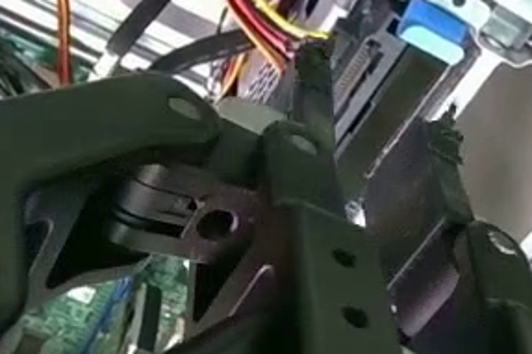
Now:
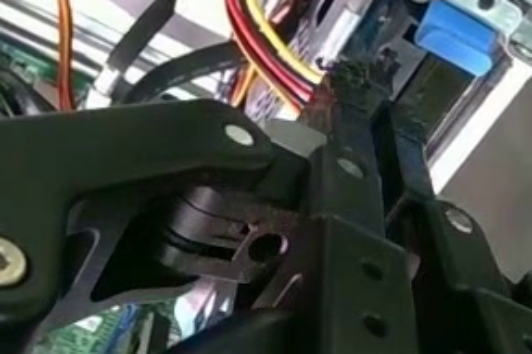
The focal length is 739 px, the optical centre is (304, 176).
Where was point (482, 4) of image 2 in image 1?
[456, 2]
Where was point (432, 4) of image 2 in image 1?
[412, 2]
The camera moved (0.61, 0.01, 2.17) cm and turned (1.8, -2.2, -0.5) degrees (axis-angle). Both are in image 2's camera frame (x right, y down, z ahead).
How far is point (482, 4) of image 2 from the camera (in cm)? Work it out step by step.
Same point in image 1: (456, 2)
Lens distortion: small
With the camera's turn undone = (456, 2) rotated by (-1.8, 2.2, 0.5) degrees = (486, 26)
Parallax in y = 26 - 4 = 22 px
Pixels from centre = 26 - 176 = -150 px
Depth = (focal length * move down - pixels from centre * move ahead) / parallax = (739 * 0.01 - (-150) * 2.17) / 22 = (7.39 - (-325.5)) / 22 = 332.89 / 22 = 15.1 cm
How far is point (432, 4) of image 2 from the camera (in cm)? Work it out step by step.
Same point in image 1: (412, 2)
Lens distortion: small
With the camera's turn undone = (412, 2) rotated by (-1.8, 2.2, 0.5) degrees = (442, 26)
Parallax in y = 26 - 4 = 22 px
Pixels from centre = 26 - 176 = -150 px
Depth = (focal length * move down - pixels from centre * move ahead) / parallax = (739 * 0.01 - (-150) * 2.17) / 22 = (7.39 - (-325.5)) / 22 = 332.89 / 22 = 15.1 cm
